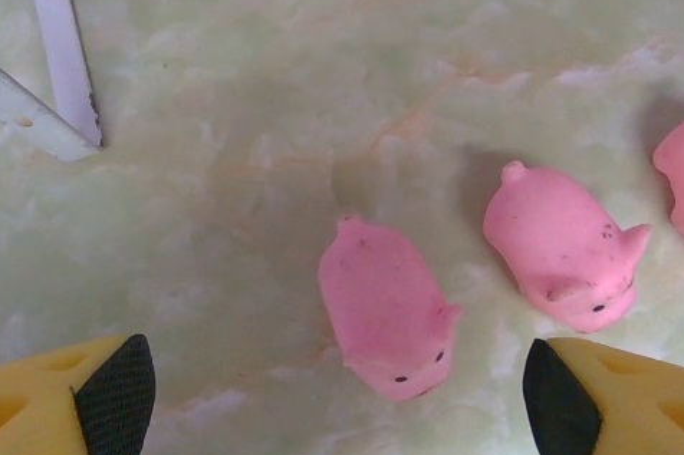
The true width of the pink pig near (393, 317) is 3.0 centimeters.
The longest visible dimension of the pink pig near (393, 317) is 4.5 centimeters.
